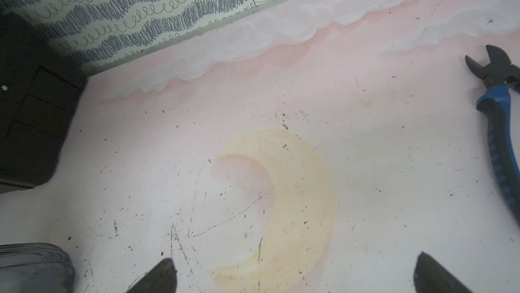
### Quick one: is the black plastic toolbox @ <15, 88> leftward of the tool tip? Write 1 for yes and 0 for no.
1

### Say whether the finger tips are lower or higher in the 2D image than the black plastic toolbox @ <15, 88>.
lower

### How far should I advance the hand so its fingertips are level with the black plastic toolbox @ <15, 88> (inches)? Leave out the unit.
9

